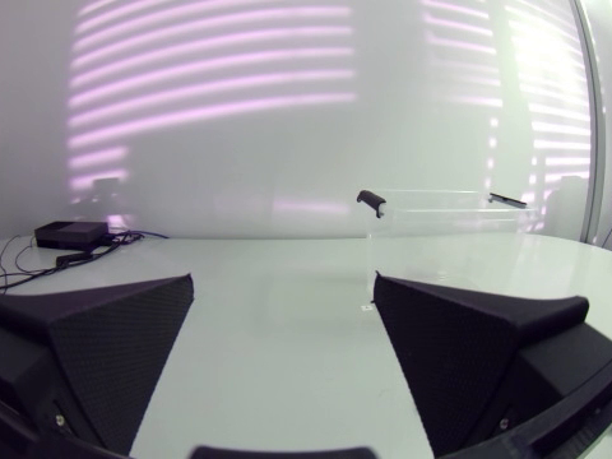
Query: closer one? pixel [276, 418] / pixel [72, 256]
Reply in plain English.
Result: Pixel [276, 418] is in front.
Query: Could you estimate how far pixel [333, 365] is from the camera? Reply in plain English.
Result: Around 32.7 cm.
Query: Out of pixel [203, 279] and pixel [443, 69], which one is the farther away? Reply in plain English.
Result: Probably pixel [443, 69].
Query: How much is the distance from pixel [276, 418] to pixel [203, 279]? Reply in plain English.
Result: The distance is about 35.6 cm.
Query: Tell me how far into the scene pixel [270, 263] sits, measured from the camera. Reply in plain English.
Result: Roughly 64.1 cm.
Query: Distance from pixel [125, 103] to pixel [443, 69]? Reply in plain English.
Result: It's about 97.3 cm.
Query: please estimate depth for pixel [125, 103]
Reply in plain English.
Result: 66.9 cm.
